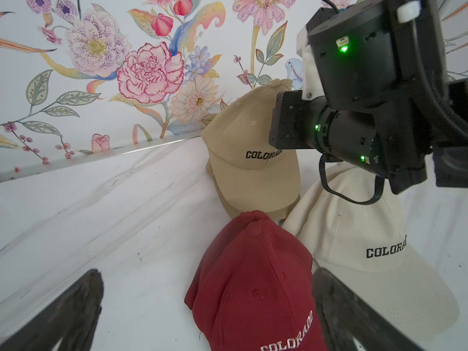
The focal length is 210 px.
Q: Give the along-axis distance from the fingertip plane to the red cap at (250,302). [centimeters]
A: 8.7 cm
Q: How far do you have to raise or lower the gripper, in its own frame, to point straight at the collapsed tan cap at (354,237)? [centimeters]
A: 15.2 cm down
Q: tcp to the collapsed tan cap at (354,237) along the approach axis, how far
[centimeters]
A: 17.4 cm
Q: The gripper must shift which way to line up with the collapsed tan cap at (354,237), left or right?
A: right
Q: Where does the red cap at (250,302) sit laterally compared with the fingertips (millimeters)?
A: 48 mm right
